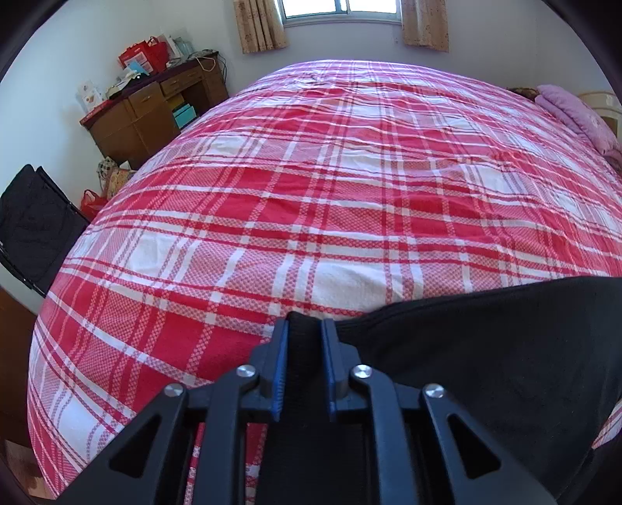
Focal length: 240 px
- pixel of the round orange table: round orange table not found
